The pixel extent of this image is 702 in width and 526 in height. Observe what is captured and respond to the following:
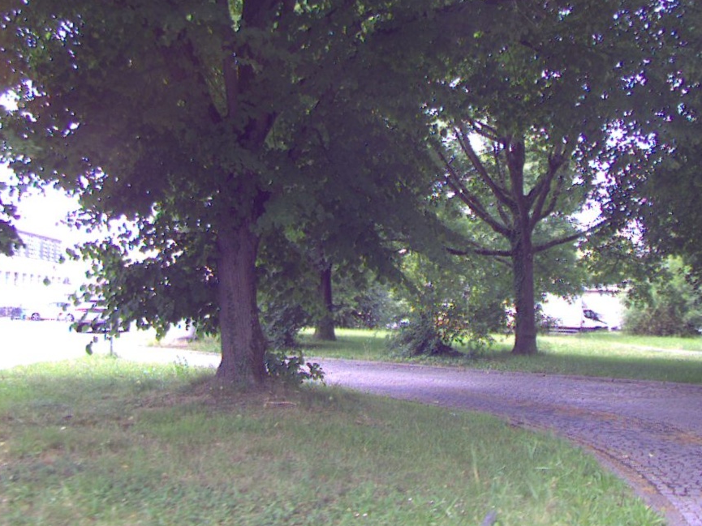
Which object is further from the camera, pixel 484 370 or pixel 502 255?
pixel 502 255

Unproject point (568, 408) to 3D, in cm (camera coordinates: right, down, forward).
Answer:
(294, 191, 1109)

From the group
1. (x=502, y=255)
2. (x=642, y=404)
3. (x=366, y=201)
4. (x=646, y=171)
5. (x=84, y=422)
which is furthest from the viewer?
(x=502, y=255)

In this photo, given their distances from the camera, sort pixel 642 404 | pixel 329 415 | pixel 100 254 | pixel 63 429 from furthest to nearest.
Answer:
pixel 642 404, pixel 100 254, pixel 329 415, pixel 63 429

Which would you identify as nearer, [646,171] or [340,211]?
[340,211]

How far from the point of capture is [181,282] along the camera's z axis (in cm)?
1066

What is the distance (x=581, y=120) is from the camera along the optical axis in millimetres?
11855

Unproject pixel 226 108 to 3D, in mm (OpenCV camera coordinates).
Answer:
(-1669, -1977, 10611)

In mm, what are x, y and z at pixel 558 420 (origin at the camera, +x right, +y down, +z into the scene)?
(2574, 1894, 10166)

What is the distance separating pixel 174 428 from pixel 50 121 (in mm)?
3607

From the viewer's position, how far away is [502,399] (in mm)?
12064

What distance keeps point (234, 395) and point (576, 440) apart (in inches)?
150

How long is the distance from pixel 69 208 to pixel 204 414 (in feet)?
16.1

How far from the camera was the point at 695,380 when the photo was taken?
585 inches

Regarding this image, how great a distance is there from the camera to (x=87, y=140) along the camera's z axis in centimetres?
781

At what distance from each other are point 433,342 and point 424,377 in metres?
6.44

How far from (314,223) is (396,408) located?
247 cm

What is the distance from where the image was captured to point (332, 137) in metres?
10.6

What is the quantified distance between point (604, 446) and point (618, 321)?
51.0 m

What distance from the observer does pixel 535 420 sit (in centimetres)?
1016

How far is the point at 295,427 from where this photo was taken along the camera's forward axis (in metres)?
7.50

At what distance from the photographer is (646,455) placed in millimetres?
7942

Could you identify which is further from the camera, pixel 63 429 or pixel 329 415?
pixel 329 415
